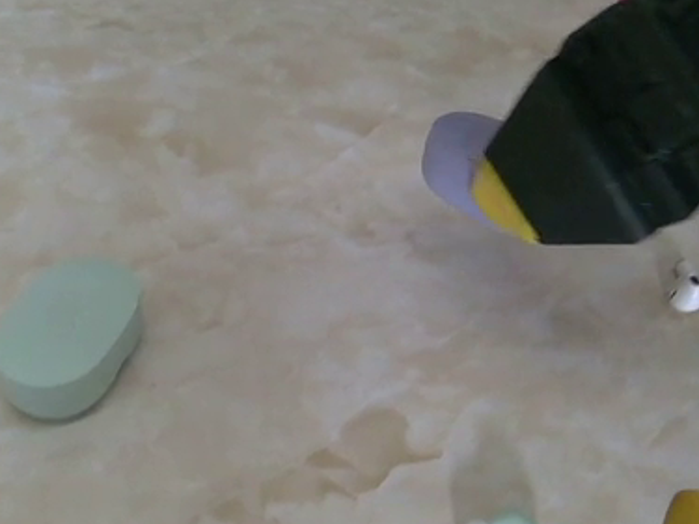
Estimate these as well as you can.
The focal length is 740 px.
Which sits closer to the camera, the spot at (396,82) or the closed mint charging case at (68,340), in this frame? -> the closed mint charging case at (68,340)
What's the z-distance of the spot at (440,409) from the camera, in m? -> 0.270 meters
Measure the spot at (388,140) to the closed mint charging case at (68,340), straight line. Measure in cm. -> 20.7 centimeters
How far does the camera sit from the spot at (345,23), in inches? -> 18.5 inches
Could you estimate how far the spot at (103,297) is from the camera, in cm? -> 25.2 centimeters
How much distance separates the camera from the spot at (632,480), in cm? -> 26.1 centimeters
